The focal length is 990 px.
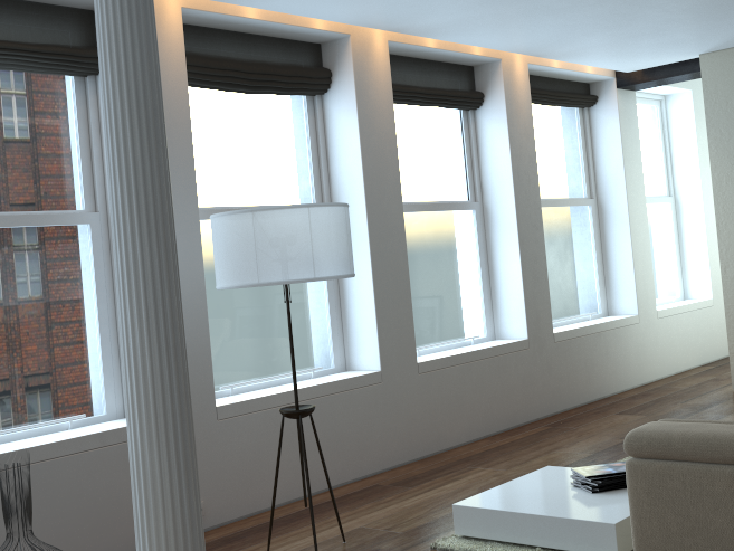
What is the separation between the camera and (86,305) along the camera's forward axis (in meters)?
5.54

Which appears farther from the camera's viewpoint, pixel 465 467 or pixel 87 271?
pixel 465 467

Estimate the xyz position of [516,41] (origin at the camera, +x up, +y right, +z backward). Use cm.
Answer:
(178, 114, -750)

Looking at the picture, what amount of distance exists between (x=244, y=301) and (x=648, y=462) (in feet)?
10.7

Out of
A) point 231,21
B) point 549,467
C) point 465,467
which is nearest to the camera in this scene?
point 549,467

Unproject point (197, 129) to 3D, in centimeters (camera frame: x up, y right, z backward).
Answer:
(92, -107, -622)

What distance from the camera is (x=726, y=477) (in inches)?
139

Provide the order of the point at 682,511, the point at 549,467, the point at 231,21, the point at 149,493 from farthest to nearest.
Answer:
the point at 231,21
the point at 549,467
the point at 682,511
the point at 149,493

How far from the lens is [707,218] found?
11.0m

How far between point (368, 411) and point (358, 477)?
0.44 m

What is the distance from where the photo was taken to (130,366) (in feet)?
8.56

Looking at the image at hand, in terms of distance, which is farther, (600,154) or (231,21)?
(600,154)

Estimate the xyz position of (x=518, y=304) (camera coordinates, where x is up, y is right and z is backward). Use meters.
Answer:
(-0.24, 1.26, -8.21)

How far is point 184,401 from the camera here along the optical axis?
2639 millimetres

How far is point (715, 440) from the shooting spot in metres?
3.56

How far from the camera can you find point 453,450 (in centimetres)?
727

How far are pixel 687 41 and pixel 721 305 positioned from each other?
3.98m

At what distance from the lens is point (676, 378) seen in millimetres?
9842

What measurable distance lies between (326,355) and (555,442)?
5.92ft

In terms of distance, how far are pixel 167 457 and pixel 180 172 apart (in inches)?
129

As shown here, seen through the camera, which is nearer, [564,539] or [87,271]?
[564,539]

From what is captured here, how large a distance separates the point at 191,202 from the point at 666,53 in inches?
190

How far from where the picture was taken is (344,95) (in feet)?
22.5
